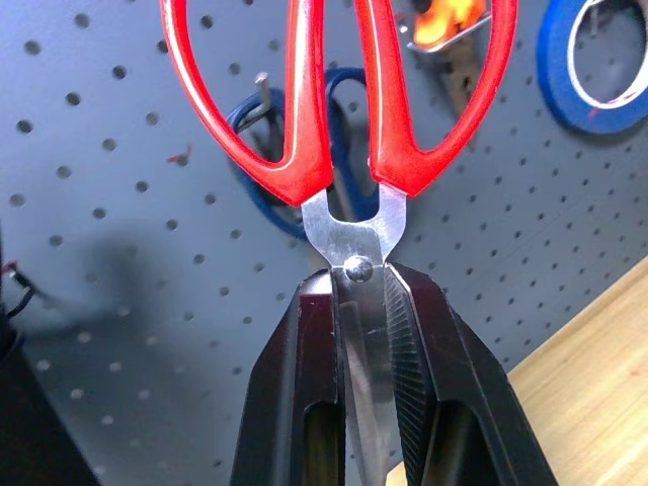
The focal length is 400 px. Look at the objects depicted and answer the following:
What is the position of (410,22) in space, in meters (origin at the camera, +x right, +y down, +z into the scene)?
(0.051, -0.128, 0.227)

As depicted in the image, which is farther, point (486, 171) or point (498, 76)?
point (486, 171)

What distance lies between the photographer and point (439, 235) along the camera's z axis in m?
0.285

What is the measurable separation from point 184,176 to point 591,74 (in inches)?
11.40

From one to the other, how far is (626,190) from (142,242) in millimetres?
385

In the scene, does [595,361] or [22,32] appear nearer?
[22,32]

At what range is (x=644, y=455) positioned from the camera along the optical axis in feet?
0.789

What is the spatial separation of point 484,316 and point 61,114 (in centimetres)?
31.8

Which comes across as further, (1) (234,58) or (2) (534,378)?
(2) (534,378)

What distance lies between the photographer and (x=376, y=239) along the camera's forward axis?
0.099 m

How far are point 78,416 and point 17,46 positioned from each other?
20.5cm

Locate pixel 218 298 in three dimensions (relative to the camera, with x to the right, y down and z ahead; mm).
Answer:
(-64, 33, 246)

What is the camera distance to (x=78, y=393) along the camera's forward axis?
0.769 ft

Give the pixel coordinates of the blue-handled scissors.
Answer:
(265, 153)

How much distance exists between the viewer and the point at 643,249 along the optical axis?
1.189ft

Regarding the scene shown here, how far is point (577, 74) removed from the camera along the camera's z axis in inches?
10.97

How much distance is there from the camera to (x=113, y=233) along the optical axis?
0.218m

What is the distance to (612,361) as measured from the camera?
0.959 ft
